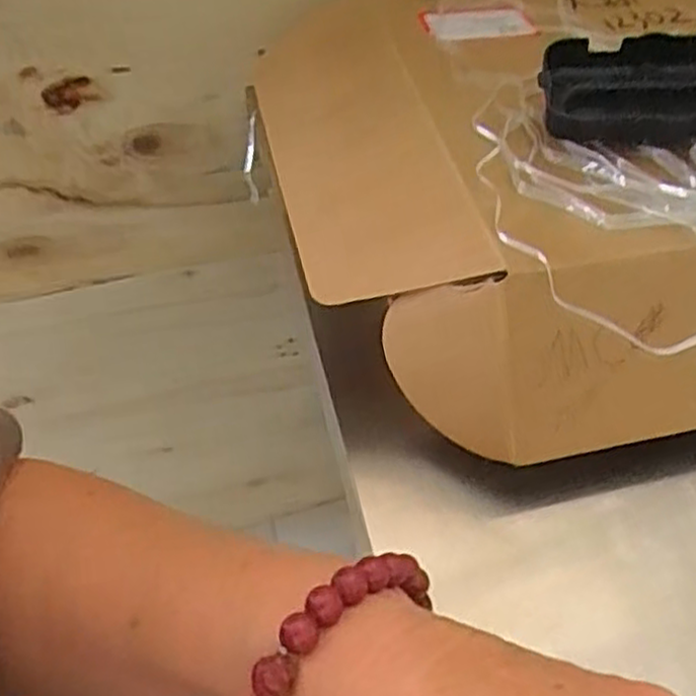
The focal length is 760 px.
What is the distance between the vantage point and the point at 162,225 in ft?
2.029

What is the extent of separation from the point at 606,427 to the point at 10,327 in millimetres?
523

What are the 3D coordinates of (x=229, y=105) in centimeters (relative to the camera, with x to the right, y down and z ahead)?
(-8.4, -17.3, 54.7)

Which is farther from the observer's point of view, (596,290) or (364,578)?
(596,290)

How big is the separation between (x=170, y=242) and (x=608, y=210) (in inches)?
16.08

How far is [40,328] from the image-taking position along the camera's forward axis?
67.4 cm

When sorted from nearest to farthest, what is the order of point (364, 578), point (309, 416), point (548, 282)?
point (364, 578) → point (548, 282) → point (309, 416)

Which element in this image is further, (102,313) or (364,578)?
(102,313)

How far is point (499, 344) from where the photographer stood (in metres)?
0.308

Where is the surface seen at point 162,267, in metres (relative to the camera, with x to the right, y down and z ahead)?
(-0.156, -0.068, 0.653)

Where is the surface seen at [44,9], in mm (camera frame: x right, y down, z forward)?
(-175, -196, 449)

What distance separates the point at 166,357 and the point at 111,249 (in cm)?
17.2

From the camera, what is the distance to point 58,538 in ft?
0.919

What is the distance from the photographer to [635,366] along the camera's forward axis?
31.6 centimetres

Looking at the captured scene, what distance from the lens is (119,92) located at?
515 mm

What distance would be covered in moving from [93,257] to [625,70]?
433 mm

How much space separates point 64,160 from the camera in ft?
1.783

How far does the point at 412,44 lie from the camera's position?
42.1 cm

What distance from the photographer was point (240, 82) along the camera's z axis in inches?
20.83

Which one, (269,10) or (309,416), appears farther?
(309,416)

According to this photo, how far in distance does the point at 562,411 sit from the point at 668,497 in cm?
7.3

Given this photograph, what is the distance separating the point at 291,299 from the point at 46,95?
1.019 feet

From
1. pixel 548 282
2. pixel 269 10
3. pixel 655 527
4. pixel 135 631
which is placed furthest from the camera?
pixel 269 10
